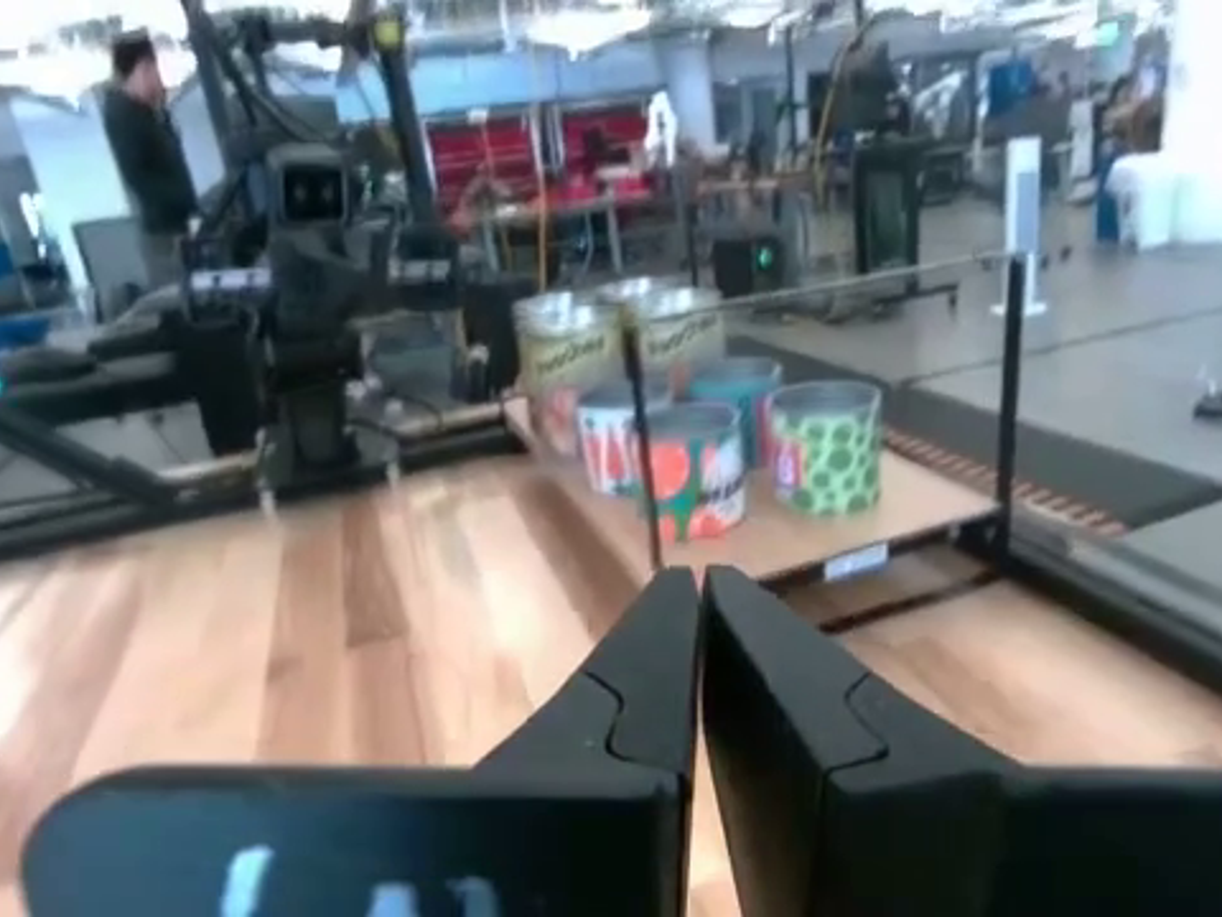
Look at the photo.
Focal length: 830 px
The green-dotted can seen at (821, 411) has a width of 0.058 m.
